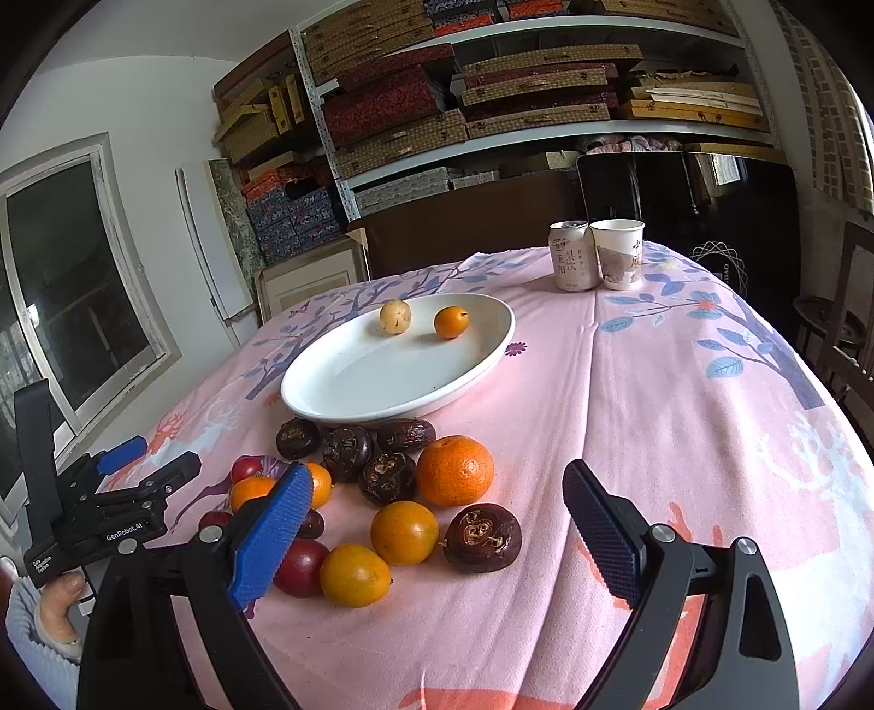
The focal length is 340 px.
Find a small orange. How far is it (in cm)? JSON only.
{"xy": [451, 321], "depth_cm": 36.8}
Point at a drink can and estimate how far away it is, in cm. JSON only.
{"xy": [571, 255], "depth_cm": 39.6}
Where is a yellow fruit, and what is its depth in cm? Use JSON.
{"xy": [395, 317], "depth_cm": 42.7}
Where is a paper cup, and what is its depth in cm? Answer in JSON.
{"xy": [619, 253], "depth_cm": 35.5}
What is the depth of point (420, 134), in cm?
102.0
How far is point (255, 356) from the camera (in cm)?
55.1
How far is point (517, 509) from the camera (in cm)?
18.6
